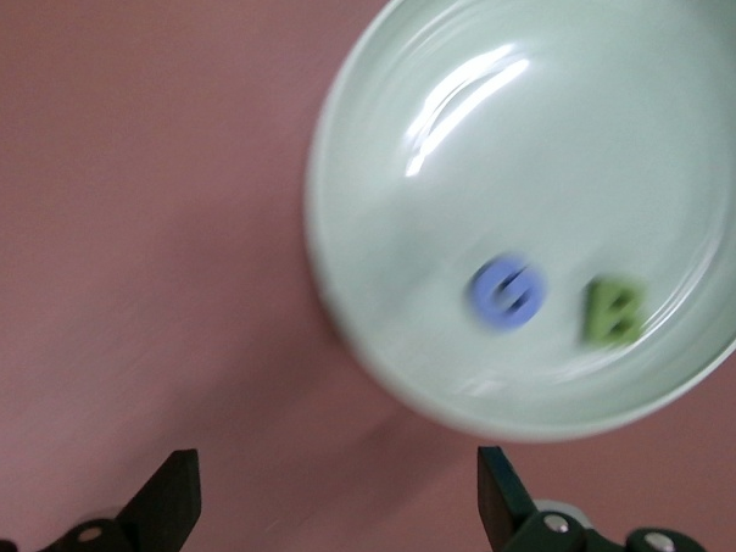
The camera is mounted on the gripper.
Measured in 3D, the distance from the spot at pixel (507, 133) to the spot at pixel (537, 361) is 10.4 cm.
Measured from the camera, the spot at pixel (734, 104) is 19.4 cm away.
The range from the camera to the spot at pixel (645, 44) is 19.3 cm.
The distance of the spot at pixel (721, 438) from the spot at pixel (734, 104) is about 16.2 cm.
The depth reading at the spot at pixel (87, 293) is 20.9 cm.
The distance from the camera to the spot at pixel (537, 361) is 21.8 cm.
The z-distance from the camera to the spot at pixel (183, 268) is 20.8 cm.
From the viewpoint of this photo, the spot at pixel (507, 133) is 20.0 cm away.
